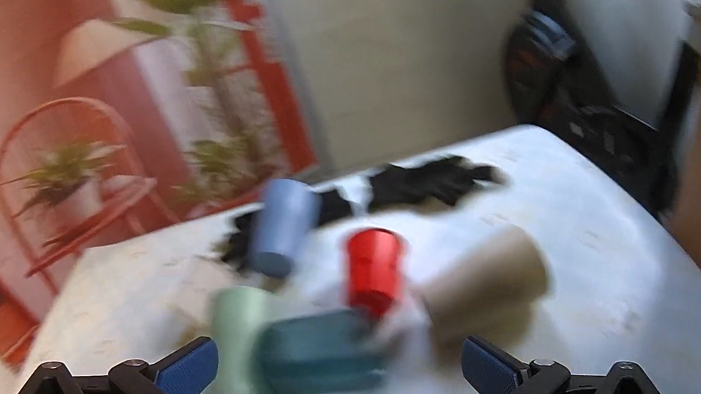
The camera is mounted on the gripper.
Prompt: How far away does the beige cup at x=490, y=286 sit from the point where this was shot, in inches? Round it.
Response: Roughly 11 inches.

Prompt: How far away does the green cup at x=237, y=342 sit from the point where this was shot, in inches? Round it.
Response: Roughly 12 inches.

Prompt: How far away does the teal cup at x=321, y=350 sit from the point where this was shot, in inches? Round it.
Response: Roughly 11 inches.

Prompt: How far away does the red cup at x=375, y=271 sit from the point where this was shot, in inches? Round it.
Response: Roughly 14 inches.

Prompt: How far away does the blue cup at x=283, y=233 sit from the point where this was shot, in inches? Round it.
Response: Roughly 17 inches.

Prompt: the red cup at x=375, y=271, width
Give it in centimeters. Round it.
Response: Roughly 5 centimeters.

